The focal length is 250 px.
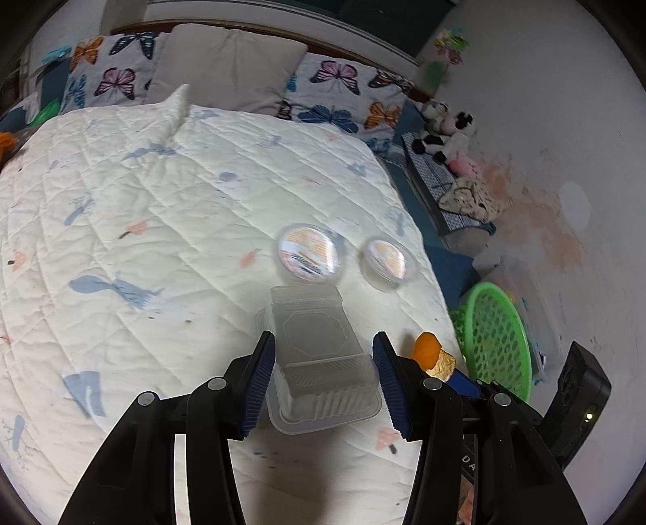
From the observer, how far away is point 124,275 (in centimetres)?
16.9

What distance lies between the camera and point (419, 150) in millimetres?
1099

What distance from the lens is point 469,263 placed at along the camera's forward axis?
1.005m

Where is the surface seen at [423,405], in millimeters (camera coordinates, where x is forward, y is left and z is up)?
(70, -34, -43)

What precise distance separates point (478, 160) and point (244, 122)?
46.79 inches

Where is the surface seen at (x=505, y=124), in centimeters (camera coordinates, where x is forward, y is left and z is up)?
(81.0, -91.3, 74.5)

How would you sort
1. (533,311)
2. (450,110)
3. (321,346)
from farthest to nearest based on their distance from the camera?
(450,110) → (533,311) → (321,346)

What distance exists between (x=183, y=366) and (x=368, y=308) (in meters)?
0.185

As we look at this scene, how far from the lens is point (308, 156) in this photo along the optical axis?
36.7cm

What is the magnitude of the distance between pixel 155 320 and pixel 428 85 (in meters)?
1.957

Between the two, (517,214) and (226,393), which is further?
(517,214)

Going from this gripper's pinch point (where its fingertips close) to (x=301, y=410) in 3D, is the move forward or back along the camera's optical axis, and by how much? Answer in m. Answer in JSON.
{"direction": "back", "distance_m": 0.025}

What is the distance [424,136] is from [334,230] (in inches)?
46.96

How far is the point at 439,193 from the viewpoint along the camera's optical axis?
0.995 m

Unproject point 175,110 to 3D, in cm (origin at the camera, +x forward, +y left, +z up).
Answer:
(27.6, 23.0, 25.9)

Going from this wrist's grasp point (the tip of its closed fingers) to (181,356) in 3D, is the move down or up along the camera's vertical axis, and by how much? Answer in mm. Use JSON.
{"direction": "down", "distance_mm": 28}

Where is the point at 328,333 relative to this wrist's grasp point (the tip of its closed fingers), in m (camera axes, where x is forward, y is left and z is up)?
(0.011, -0.004, 0.001)

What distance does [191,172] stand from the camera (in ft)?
0.839

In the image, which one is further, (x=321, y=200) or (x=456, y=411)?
(x=321, y=200)

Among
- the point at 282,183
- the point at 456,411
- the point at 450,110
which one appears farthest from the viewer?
the point at 450,110

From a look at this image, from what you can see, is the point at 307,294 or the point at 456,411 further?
the point at 307,294

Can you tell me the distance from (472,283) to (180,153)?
1.097 m

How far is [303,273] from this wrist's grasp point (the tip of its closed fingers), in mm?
88

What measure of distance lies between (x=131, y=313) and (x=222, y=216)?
0.136 m

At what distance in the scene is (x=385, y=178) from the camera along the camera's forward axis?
1.399 feet

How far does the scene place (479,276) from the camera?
1.001 meters

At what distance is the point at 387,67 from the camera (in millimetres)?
1336
